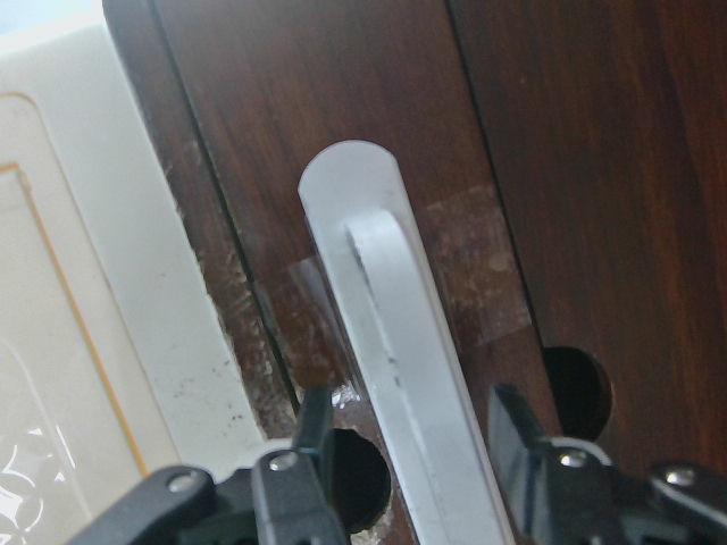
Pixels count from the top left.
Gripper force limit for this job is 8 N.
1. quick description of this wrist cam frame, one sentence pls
A close-up of a long pale handle on dark brown wood-look panels, with black gripper fingers at the bottom and a glossy cream surface with a tan line on the left.
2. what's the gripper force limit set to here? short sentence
The gripper force limit is 8 N.
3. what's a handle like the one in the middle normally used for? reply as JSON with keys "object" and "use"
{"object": "handle", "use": "gripping to pull or slide something open or closed"}
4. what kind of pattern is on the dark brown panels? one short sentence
They have a streaky wood-grain pattern.
5. Is the white handle @ <375, 285> or is the point @ <285, 101> the farther one from the camera?
the point @ <285, 101>
